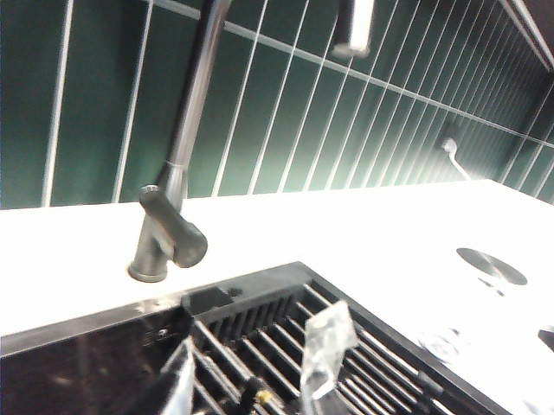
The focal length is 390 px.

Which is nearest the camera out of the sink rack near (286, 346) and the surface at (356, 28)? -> Of the sink rack near (286, 346) and the surface at (356, 28), the lower depth value goes to the surface at (356, 28).
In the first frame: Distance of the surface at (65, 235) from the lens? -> The estimated depth of the surface at (65, 235) from the camera is 17.4 in.
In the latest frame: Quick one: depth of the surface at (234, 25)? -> The picture puts the surface at (234, 25) at a depth of 19.3 in.
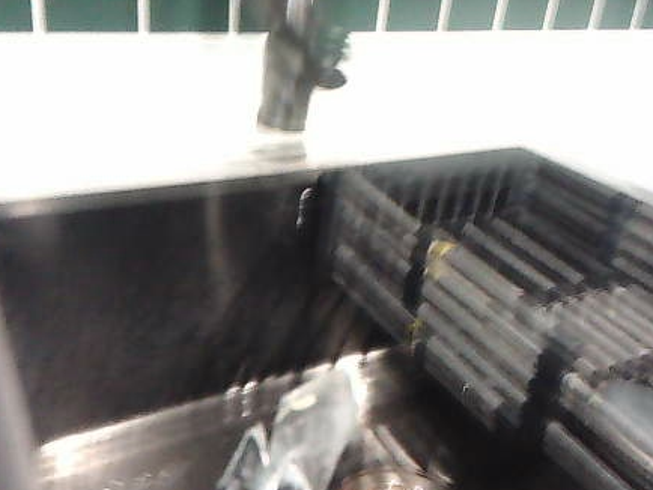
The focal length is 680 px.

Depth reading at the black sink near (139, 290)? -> The estimated depth of the black sink near (139, 290) from the camera is 18.8 in.
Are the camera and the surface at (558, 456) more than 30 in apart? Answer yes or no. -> No.
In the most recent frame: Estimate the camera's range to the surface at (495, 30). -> From where the picture was taken, the surface at (495, 30) is about 28.5 in away.
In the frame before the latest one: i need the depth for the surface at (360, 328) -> The surface at (360, 328) lies at roughly 20.3 in from the camera.
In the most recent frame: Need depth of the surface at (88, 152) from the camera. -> The z-distance from the camera to the surface at (88, 152) is 18.1 in.
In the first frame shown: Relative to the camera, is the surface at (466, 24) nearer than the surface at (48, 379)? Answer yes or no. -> No.
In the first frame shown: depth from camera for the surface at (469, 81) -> The distance between the lens and the surface at (469, 81) is 44.2 in.
